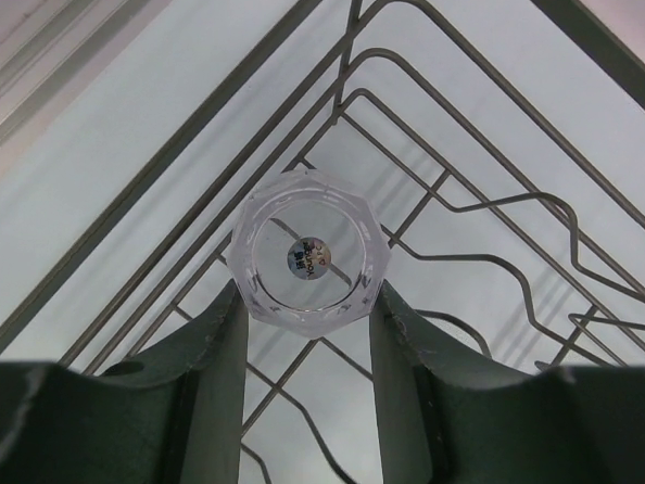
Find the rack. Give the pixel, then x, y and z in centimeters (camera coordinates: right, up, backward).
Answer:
(457,206), at (7.3, 1.9, -23.1)

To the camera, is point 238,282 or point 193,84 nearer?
point 238,282

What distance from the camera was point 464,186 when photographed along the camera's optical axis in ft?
0.76

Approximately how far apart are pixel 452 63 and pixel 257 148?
0.12 metres

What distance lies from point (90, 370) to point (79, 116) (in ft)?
0.41

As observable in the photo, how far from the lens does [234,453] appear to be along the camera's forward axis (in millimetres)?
114

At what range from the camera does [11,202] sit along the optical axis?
200 millimetres

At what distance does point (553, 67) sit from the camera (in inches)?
9.48

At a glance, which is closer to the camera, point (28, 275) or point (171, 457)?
point (171, 457)

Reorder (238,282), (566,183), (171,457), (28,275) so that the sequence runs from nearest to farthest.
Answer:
(171,457) < (238,282) < (28,275) < (566,183)

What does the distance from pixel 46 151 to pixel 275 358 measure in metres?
0.15

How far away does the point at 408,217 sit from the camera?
0.744 ft

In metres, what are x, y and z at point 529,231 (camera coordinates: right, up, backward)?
(0.116, 0.006, -0.238)

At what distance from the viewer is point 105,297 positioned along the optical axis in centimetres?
20.4

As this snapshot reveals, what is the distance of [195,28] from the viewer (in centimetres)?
21.2

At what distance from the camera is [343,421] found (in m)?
0.22

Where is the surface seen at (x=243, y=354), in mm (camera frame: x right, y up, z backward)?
(-24, -34, -127)

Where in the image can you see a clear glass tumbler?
(308, 252)

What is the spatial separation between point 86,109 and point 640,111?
307 mm
